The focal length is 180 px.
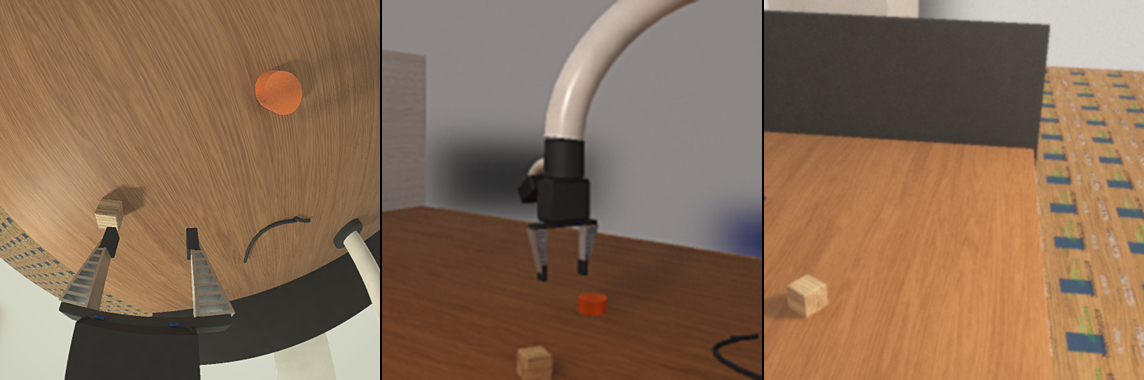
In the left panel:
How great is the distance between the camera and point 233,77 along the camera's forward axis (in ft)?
0.451

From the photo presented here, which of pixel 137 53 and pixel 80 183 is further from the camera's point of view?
pixel 80 183

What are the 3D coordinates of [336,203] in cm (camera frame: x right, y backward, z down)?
(26.8, -24.8, 2.3)

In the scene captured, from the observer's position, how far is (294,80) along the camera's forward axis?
11.9 centimetres

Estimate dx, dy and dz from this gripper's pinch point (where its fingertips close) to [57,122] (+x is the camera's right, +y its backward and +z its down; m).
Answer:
(-0.114, -0.023, -0.104)

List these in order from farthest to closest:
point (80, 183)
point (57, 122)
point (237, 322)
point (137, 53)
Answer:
point (237, 322)
point (80, 183)
point (57, 122)
point (137, 53)

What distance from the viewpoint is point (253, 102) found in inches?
5.98

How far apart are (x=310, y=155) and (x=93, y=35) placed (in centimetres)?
27.2

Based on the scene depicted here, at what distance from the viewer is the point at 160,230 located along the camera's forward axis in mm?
249

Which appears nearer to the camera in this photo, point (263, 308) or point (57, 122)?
point (57, 122)

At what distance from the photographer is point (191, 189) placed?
0.210 metres

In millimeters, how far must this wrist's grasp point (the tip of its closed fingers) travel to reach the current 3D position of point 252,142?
136

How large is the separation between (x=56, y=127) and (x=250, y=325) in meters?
0.648

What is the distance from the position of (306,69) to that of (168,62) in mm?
141

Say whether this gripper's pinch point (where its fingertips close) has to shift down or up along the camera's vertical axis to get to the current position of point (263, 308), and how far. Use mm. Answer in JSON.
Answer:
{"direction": "down", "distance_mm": 338}

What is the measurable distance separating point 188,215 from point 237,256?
0.486ft

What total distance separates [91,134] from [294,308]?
0.642m

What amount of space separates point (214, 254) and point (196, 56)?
28.8cm

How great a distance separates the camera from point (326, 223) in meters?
0.280

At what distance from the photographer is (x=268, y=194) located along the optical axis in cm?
22.2

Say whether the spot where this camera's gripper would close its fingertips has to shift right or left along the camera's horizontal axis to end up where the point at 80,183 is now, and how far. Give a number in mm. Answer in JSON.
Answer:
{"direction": "left", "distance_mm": 108}

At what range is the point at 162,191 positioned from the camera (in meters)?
0.209

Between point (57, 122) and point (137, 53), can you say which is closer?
point (137, 53)

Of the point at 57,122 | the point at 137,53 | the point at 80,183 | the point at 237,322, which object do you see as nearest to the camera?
the point at 137,53

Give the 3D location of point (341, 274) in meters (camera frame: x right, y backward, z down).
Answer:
(0.498, -0.387, 0.271)

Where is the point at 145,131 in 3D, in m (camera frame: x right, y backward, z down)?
(-0.043, -0.164, -0.058)

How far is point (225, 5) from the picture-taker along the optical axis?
0.093 m
